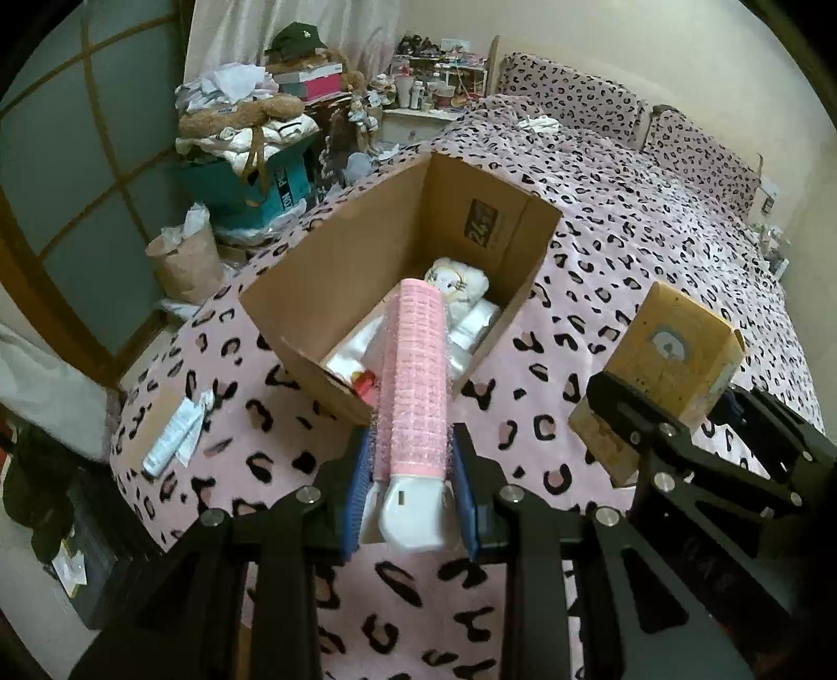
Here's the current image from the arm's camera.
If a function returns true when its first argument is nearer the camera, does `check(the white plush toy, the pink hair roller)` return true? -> no
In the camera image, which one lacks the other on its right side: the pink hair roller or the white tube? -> the pink hair roller
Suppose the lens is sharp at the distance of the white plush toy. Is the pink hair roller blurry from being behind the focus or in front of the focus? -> in front of the focus
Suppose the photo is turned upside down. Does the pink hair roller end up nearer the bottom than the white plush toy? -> no
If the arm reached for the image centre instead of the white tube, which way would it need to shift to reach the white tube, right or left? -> left
